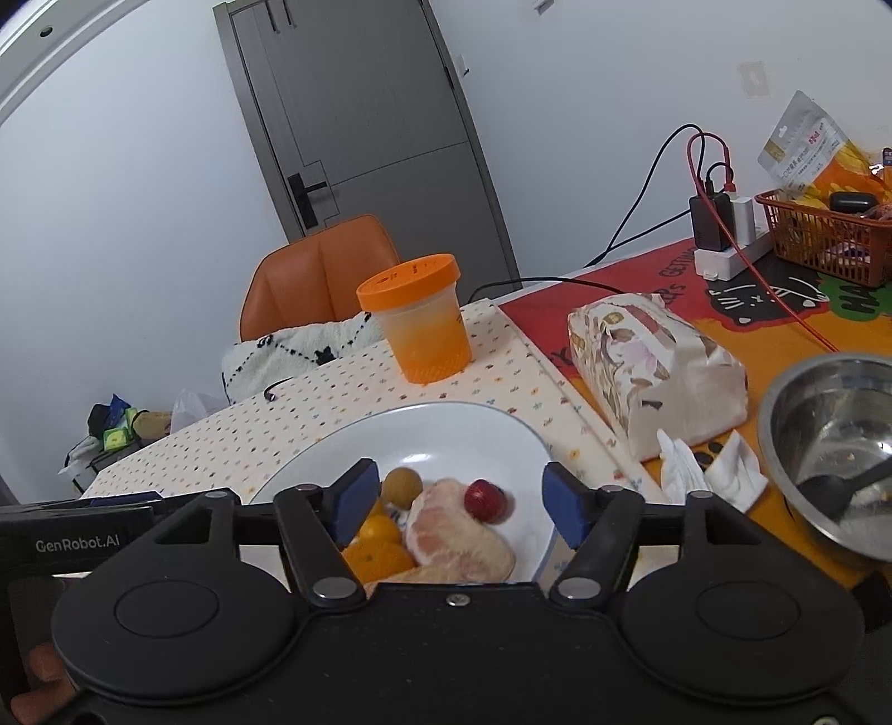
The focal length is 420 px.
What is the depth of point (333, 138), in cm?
140.2
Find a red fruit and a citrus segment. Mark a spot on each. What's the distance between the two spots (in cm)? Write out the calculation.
Red fruit: at (485, 501), depth ≈ 21.0 cm
Citrus segment: at (457, 536), depth ≈ 19.8 cm
Offset across the image ≈ 2.1 cm
Depth offset = 21.0 − 19.8 = 1.2 cm
Total distance = √(offset across the image² + depth offset²) = √(2.1² + 1.2²) = 2.4 cm
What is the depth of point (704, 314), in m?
0.357
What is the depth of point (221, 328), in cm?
156.2
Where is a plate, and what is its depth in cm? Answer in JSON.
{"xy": [446, 419], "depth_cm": 27.7}
